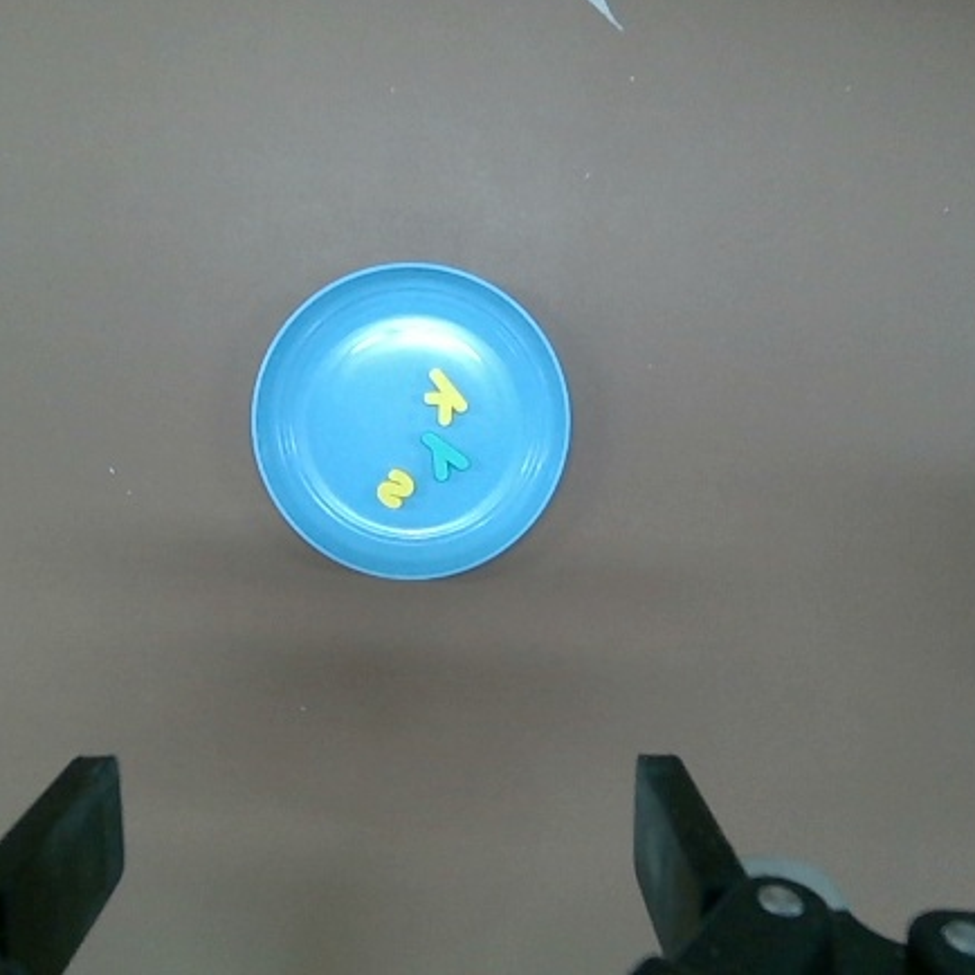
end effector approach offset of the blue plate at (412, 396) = 15.7 inches
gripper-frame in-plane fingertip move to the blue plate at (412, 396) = left: 0.2 inches, up: 2.3 inches
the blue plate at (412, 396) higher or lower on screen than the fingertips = higher
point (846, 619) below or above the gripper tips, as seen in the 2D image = above
